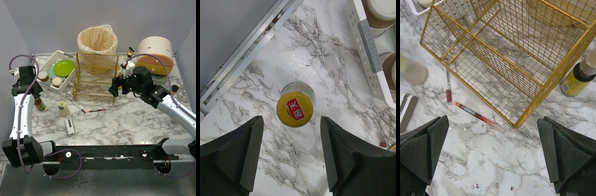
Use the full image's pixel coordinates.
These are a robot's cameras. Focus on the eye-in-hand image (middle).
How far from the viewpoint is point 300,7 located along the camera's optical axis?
31.5 cm

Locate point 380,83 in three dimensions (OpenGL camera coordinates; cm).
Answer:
(12.6, 2.2, -24.2)

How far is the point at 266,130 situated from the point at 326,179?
170 mm

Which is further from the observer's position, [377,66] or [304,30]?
[304,30]

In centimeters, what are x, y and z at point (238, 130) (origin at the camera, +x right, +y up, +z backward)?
(-3.9, -2.1, -10.4)

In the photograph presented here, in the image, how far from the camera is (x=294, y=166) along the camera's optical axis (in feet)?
1.132

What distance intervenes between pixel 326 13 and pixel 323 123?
26.6cm

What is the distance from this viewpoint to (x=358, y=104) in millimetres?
329

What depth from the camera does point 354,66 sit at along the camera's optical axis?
0.322 metres

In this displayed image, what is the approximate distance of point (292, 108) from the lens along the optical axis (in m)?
0.139

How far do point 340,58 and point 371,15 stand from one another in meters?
0.098

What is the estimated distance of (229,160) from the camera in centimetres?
7.6

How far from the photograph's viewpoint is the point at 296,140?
1.114 feet

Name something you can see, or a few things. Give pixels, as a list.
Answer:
- upright yellow-capped glass bottle [294, 109]

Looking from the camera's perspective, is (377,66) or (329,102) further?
(329,102)

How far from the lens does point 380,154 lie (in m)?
0.062

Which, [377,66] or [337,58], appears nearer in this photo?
[377,66]

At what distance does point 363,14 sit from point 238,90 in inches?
10.40
